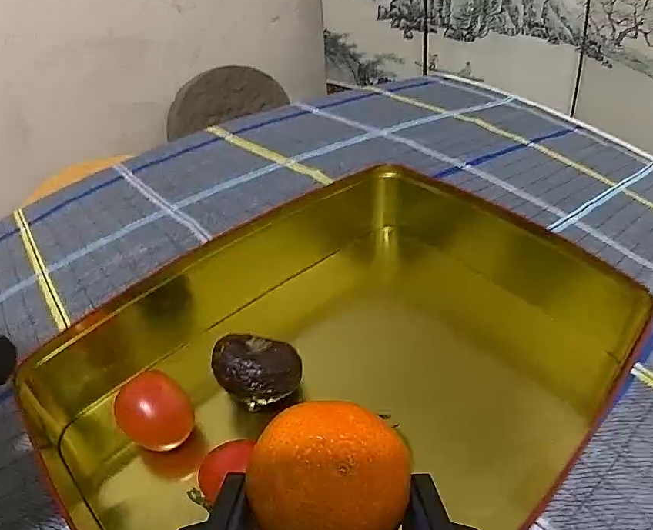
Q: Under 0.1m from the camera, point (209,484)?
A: no
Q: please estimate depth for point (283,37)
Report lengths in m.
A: I'd say 1.629m.
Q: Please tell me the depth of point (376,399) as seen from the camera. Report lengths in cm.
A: That's 20.1cm.
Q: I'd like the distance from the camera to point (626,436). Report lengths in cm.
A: Its depth is about 17.5cm.
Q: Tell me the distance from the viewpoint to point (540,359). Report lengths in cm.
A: Roughly 21.5cm.
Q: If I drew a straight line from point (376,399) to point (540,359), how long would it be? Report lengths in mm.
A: roughly 87mm
